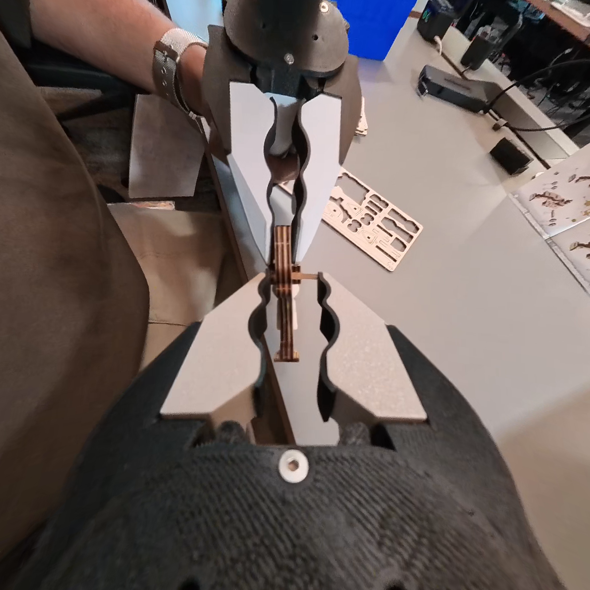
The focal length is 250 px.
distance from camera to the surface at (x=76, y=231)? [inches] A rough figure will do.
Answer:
8 inches.
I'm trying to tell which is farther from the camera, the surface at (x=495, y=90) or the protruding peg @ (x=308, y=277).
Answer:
The surface at (x=495, y=90).
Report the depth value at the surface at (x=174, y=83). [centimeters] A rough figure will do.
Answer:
23 centimeters.
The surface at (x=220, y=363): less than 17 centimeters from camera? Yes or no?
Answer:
Yes.
